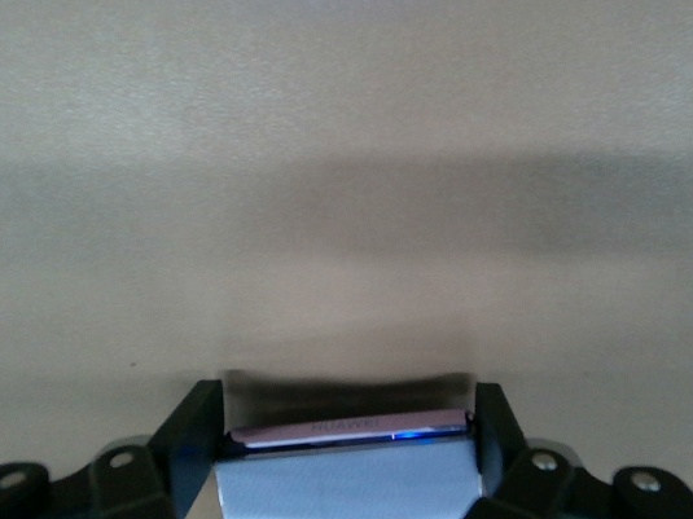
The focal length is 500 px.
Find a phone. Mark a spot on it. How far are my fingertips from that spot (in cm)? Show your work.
Where the fingertips would meet: pixel (353, 401), depth ≈ 16.4 cm
Phone: pixel (347, 435), depth ≈ 13.5 cm
Forward = object depth - fingertip depth = 13.5 - 16.4 = -2.9 cm
Right of the fingertips ≈ 0.0 cm
Down from the fingertips ≈ -0.1 cm
Straight-line distance = √(forward² + right² + down²) = √((-2.9)² + 0.0² + (-0.1)²) = 2.9 cm
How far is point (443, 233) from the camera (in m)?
0.148
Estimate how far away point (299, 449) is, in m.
0.136
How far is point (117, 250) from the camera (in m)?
0.148
